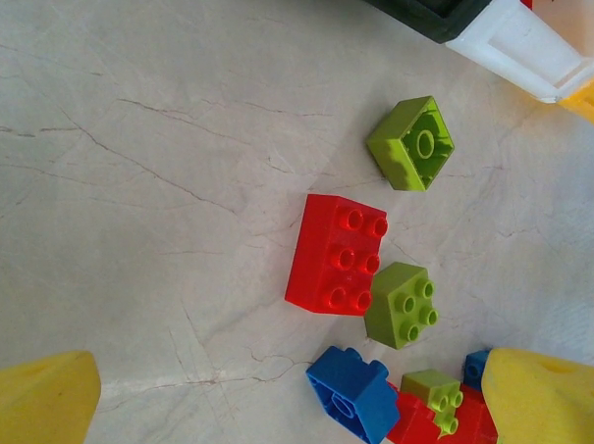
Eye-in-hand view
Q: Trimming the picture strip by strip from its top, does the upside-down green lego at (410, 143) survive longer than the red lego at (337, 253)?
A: no
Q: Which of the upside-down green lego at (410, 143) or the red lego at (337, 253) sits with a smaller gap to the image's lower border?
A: the red lego
